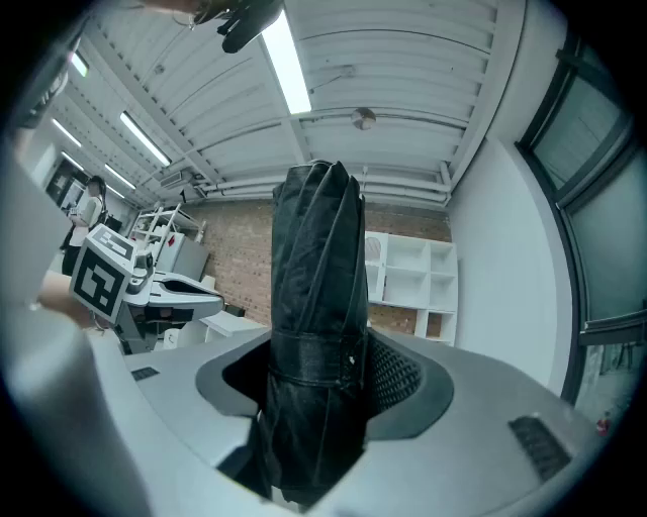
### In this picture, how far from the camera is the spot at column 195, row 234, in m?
Roughly 2.39 m.

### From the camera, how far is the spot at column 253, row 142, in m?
Roughly 1.64 m.

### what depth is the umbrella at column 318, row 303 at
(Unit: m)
Roughly 0.08 m.

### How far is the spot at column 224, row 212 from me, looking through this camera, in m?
Roughly 2.43 m.

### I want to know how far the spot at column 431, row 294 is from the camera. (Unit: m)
Roughly 1.26 m.

